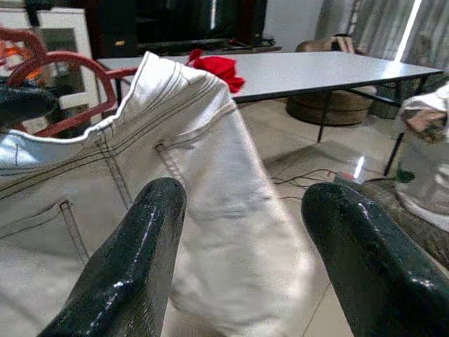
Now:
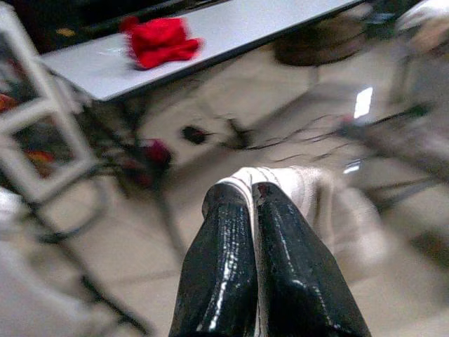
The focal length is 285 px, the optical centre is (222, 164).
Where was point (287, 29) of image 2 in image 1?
[313, 89]
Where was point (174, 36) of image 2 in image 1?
[226, 72]
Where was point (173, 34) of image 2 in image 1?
[226, 70]
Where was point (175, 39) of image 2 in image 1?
[227, 74]
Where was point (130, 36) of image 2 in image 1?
[195, 64]
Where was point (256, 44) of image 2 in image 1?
[288, 95]
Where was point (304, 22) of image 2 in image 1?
[327, 88]
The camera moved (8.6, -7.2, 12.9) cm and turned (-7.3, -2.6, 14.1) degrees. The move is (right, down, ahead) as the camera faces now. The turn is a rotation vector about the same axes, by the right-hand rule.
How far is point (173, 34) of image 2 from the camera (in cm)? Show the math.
Same point in image 1: (226, 70)
Lens distortion: small
Corrected for the turn = (226, 70) rotated by (7.3, 2.6, -14.1) degrees = (211, 28)
Disparity in x = 211 - 173 = 38 px
Pixels from centre = 211 - 222 = -11 px
Depth = (focal length * move right - pixels from centre * move ahead) / disparity = (285 * 8.6 - (-11) * 12.9) / 38 = (2451 - (-141.9)) / 38 = 2592.9 / 38 = 68.2 cm
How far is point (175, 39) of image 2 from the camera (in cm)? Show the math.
Same point in image 1: (227, 74)
Lens distortion: small
Corrected for the turn = (227, 74) rotated by (7.3, 2.6, -14.1) degrees = (213, 32)
Disparity in x = 213 - 175 = 38 px
Pixels from centre = 213 - 222 = -9 px
Depth = (focal length * move right - pixels from centre * move ahead) / disparity = (285 * 8.6 - (-9) * 12.9) / 38 = (2451 - (-116.1)) / 38 = 2567.1 / 38 = 67.6 cm
